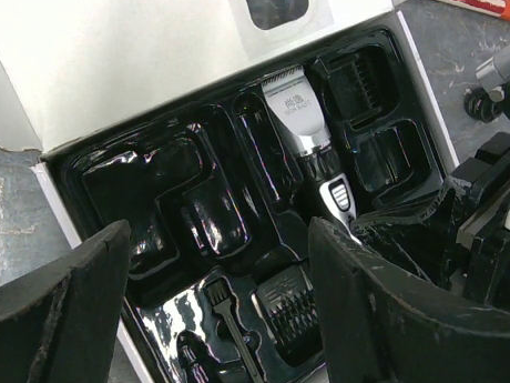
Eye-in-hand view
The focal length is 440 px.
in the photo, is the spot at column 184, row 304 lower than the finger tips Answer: Yes
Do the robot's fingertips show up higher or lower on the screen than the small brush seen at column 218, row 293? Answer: Higher
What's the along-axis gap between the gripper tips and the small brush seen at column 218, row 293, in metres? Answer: About 0.033 m
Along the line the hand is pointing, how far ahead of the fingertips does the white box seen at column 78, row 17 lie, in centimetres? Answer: About 12.3 cm
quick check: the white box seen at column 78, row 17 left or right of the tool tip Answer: Left
